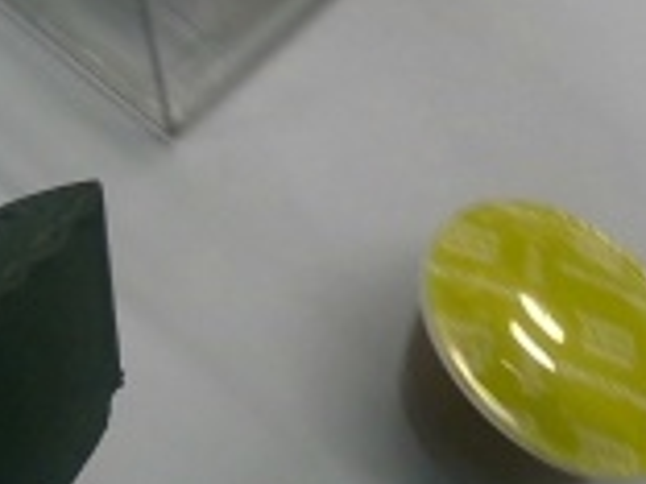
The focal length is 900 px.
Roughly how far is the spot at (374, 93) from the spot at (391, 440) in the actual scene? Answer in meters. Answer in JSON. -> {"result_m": 0.078}
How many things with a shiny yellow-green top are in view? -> There is one.
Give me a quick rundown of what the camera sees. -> A pale, plain surface with three objects cut off by the frame edges. A clear, transparent box-like corner is at the top left, a dark green piece is at the left edge, and a coffee capsule with a glossy yellow-green lid is at the lower right. The image is a bit blurry.
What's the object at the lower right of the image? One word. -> Capsule
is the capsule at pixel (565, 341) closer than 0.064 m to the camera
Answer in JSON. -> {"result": false}
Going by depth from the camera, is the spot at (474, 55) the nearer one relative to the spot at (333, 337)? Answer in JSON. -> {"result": false}
